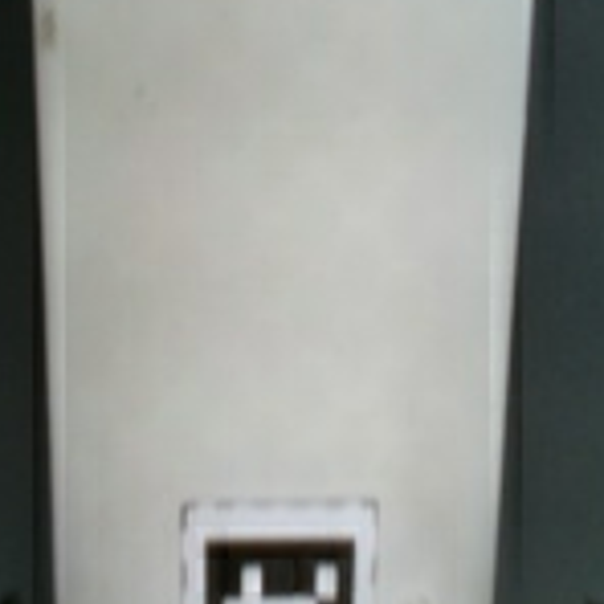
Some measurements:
What's the depth to the spot at (148,418)? (Unit: inches)
3.2 in

Measure the spot at (499,304) to the spot at (332,397), straight line. (Unit: inches)
0.9 in

Tell me how far into the scene the spot at (144,577) sits, measured from the camera. (Unit: inches)
3.3 in

Let me know the depth of the spot at (242,87). (Unit: inches)
3.0 in

How far is the spot at (393,569) away from the spot at (389,483)? (Unit: inches)
0.3 in

How far off is the spot at (393,569) from whoever took this picture? (Unit: inches)
3.4 in

Is the separation between the spot at (499,304) and the camera under 6 in? Write 1 for yes and 0 for no.
1

How far apart, point to point, are the spot at (242,87) and the spot at (144,577)? (Unit: inches)
1.5 in

